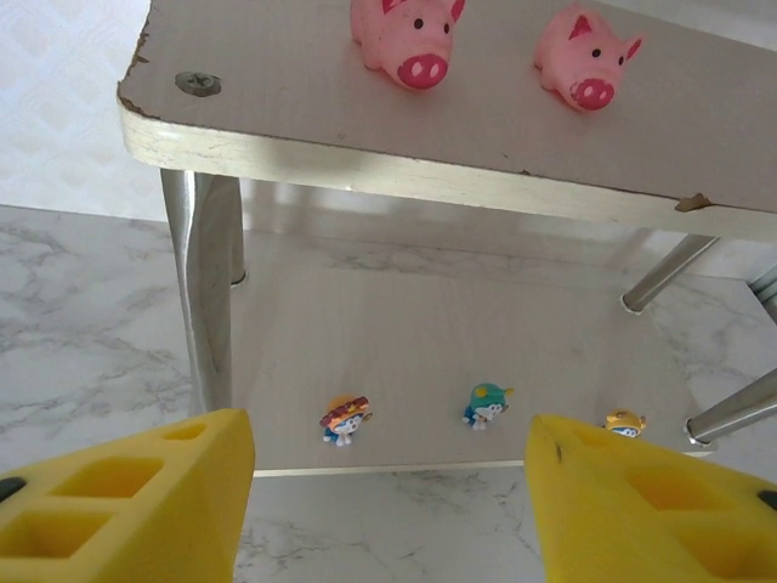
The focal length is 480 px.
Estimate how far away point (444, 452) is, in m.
0.390
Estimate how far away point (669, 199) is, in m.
0.167
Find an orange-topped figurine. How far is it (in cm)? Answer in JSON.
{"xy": [625, 422], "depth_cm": 41.0}
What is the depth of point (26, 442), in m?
0.371
